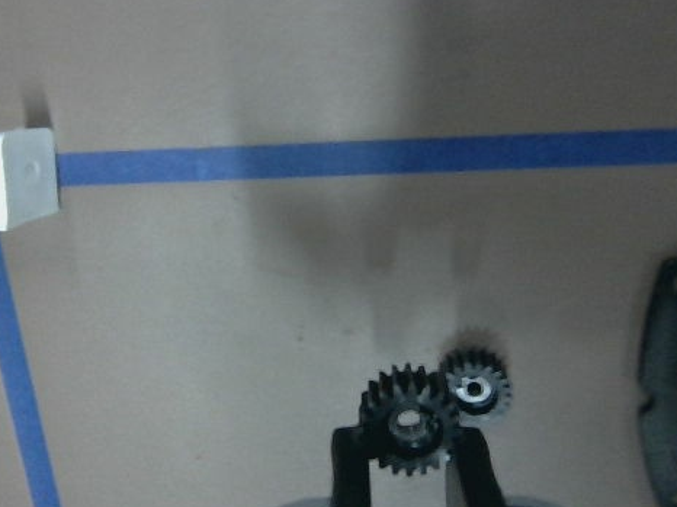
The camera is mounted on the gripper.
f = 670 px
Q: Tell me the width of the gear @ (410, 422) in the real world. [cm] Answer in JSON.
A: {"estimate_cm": 2.1}
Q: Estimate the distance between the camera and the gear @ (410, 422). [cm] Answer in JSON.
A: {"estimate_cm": 15.7}
